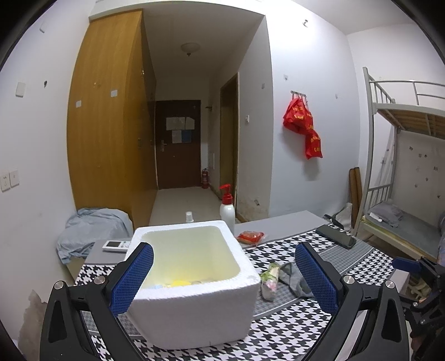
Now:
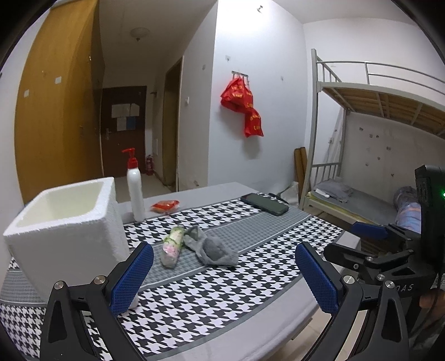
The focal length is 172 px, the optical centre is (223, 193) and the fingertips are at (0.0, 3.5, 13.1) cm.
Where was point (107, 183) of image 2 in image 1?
[223, 230]
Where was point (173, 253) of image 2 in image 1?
[275, 289]
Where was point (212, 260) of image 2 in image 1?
[305, 293]
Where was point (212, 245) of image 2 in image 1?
[305, 280]
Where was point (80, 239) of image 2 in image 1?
[229, 299]
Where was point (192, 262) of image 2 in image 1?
[286, 294]
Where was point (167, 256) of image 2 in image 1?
[271, 291]
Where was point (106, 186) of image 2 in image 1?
[227, 235]
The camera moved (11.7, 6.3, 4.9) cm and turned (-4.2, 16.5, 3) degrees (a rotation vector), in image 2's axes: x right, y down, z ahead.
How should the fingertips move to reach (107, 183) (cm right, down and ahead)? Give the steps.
Same point in image 1: (223, 230)
Lens distortion: too large to triangulate
Estimated depth ~ 24.3 cm
Right of the camera ~ -19.8 cm
Down from the camera ~ -1.7 cm
From the fingertips = (right, down, depth) - fingertips = (-19.8, -1.7, 24.3) - (0.0, 3.5, 13.1) = (-19.8, -5.2, 11.2) cm
Is that point where the fingertips would close? no
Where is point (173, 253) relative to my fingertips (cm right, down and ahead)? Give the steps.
Same point in image 1: (275, 289)
Lens distortion: too large to triangulate
Estimated depth ~ 29.5 cm
Right of the camera ~ -9.4 cm
Down from the camera ~ 11.2 cm
From the fingertips = (right, down, depth) - fingertips = (-9.4, 11.2, 29.5) - (0.0, 3.5, 13.1) = (-9.4, 7.7, 16.4) cm
Is that point where the fingertips would close? no
